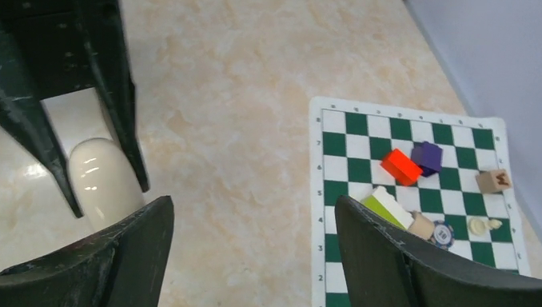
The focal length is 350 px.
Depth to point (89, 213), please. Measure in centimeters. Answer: 12.9cm.
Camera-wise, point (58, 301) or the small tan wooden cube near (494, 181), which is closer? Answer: Point (58, 301).
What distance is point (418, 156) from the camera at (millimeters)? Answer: 506mm.
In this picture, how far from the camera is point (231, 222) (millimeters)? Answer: 441mm.
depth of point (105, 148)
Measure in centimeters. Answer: 13.2cm.
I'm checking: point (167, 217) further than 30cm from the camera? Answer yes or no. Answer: No.
